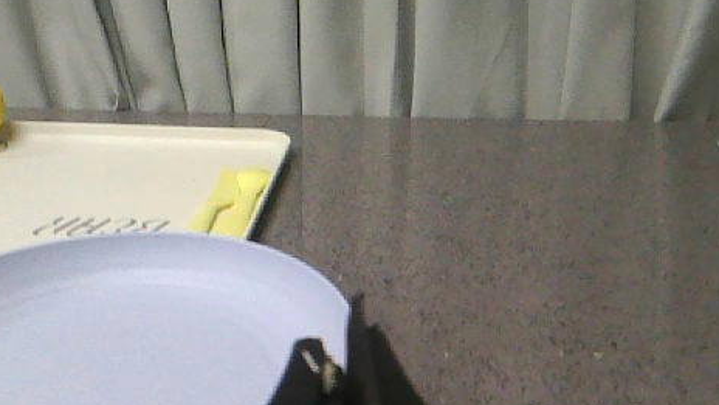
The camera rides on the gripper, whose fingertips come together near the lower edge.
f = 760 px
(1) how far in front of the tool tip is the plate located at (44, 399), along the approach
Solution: 18.4 centimeters
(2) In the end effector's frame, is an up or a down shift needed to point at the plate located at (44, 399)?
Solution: down
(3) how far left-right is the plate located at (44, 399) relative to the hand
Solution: left by 12.9 centimeters
